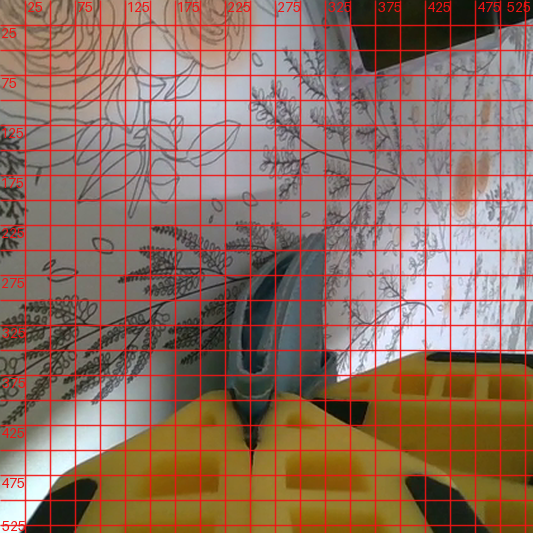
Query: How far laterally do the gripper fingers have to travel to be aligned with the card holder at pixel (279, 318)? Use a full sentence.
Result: The lateral move that lines the hand up with the card holder at pixel (279, 318) is 6 mm right.
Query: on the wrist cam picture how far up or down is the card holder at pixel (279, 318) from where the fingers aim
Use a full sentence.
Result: The up/down offset of the card holder at pixel (279, 318) from the tool axis, in the tool frame, is 12 mm up.
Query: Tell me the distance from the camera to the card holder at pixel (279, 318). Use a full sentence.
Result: The card holder at pixel (279, 318) sits 104 mm from the camera.
